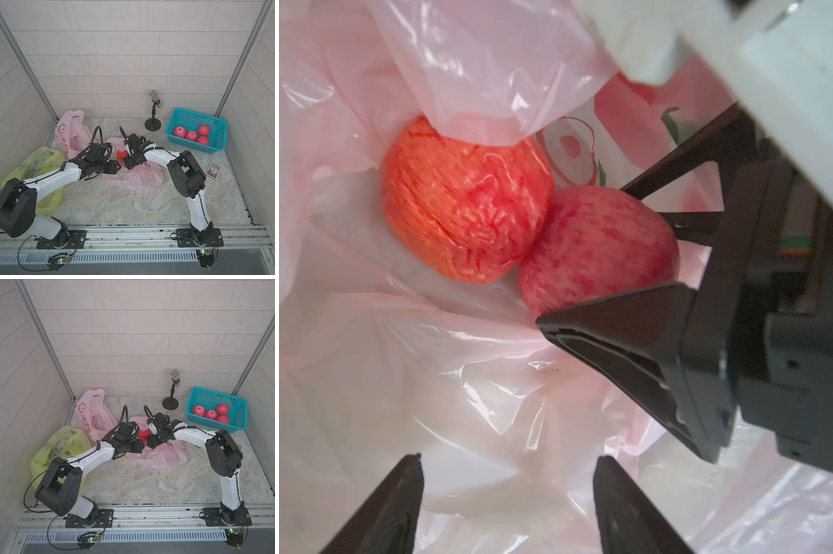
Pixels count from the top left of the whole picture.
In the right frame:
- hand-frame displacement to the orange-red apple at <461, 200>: 0.018 m left, 0.064 m up, 0.049 m forward
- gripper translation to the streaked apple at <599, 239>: 0.035 m right, 0.048 m up, 0.057 m forward
